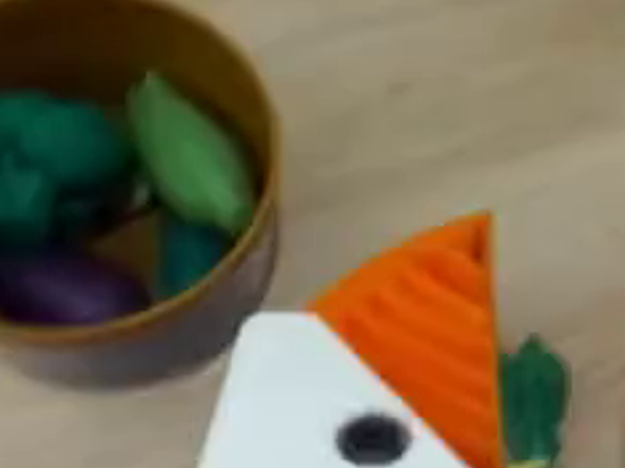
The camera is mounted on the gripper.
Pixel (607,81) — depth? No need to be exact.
0.49 metres

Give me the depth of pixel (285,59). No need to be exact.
0.49 metres

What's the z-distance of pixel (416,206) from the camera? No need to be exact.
0.46 metres

